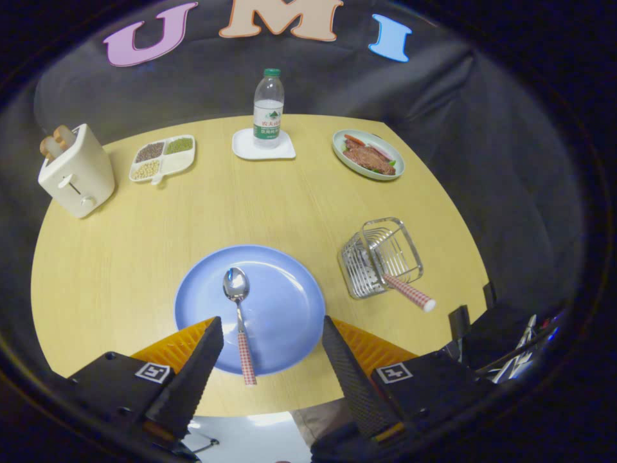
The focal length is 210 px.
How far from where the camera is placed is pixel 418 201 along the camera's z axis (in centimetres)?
48.8

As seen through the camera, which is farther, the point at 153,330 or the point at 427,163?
the point at 427,163

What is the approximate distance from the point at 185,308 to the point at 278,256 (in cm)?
15.9

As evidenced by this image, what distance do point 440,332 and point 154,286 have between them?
20.39 inches

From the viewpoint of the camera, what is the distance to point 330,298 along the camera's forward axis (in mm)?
307

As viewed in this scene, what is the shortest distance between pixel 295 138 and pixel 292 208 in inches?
10.45

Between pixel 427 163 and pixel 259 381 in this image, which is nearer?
pixel 259 381

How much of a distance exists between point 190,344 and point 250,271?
0.675 feet

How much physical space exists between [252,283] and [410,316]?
280mm

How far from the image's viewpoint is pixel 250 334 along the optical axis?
24.5 centimetres

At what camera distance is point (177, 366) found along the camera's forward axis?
6.3cm

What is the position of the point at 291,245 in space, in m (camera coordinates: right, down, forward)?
(-0.027, 0.027, 0.340)

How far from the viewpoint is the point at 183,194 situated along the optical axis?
0.34 meters

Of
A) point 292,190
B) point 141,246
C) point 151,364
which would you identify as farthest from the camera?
point 292,190

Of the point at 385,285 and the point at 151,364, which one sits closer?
the point at 151,364

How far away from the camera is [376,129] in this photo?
65.8cm

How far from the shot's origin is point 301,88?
1.742 feet

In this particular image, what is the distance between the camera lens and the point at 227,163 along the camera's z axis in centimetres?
40.6

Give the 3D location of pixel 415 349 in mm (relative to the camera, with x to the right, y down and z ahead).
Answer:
(201, 232, 282)

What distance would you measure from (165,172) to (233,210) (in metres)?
0.18

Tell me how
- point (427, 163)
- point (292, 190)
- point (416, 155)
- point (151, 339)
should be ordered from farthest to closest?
point (427, 163) > point (416, 155) > point (292, 190) > point (151, 339)

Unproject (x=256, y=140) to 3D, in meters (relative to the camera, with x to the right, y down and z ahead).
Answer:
(-0.111, -0.238, 0.425)

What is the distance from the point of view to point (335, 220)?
1.277ft
